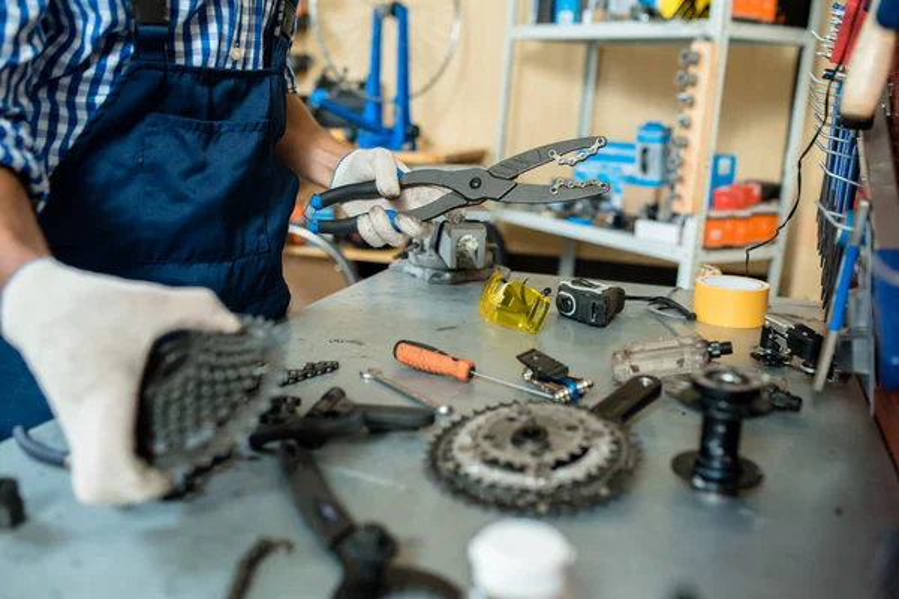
Prompt: How long is the pliers at (472, 186) from one end to the other? Answer in a sentence.
Response: The maximum extent of the pliers at (472, 186) is roughly 26.5 cm.

Prompt: How far is the white work glove at (390, 199) away from the pliers at (472, 186)? Answer in a sentence.
Response: Going straight from the white work glove at (390, 199) to the pliers at (472, 186) covers 8.9 cm.

